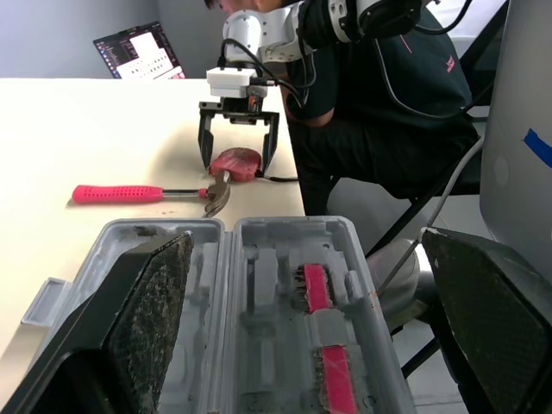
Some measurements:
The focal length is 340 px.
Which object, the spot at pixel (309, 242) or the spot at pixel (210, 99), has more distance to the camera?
the spot at pixel (210, 99)
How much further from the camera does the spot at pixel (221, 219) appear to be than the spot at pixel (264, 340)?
0.116 m
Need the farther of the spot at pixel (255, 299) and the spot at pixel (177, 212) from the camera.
the spot at pixel (177, 212)
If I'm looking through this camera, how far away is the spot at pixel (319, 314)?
0.258 m
